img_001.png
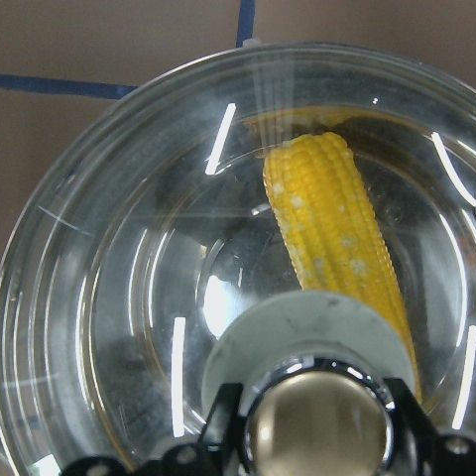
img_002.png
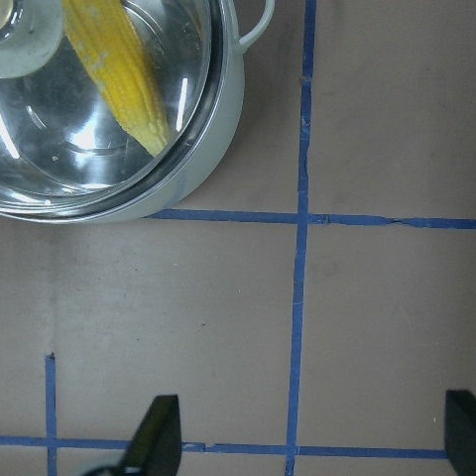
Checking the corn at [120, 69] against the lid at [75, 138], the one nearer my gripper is the corn.
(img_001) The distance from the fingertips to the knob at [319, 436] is 39 mm.
